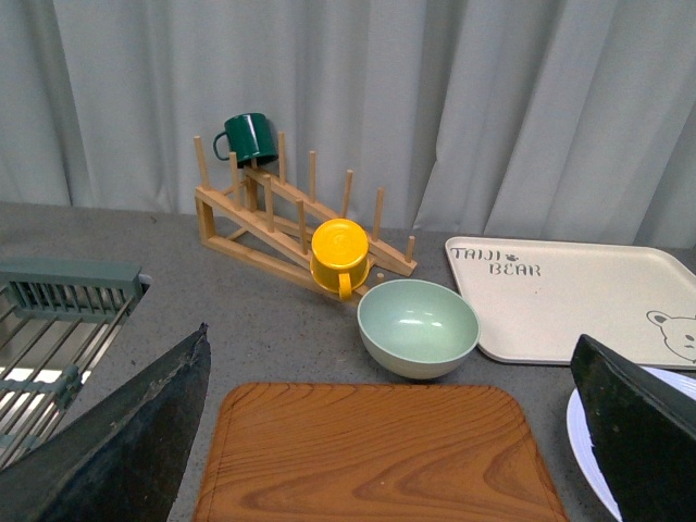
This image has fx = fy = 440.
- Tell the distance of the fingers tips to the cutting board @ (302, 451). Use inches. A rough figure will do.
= 13
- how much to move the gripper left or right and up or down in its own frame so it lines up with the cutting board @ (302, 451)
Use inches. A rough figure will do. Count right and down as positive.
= [-2, 11]
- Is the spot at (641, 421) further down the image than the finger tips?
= yes
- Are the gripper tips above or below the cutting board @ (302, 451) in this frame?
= above
